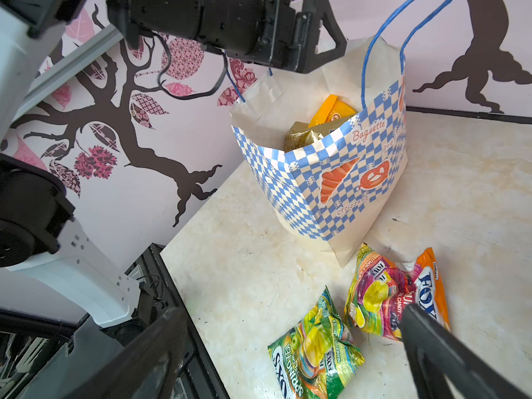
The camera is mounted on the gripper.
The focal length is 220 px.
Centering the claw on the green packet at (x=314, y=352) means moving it 34 millimetres right and 257 millimetres down.
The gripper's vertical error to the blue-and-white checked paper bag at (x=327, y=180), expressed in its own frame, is 33 millimetres down.
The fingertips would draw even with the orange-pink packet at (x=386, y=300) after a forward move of 157 millimetres.
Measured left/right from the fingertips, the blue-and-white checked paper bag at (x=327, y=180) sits 49 millimetres right.
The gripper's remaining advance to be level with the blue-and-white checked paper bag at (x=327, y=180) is 203 millimetres.
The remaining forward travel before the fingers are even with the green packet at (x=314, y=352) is 128 millimetres.
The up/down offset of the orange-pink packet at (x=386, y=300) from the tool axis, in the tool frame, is 191 millimetres down.
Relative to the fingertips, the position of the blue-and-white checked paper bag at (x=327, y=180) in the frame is higher.
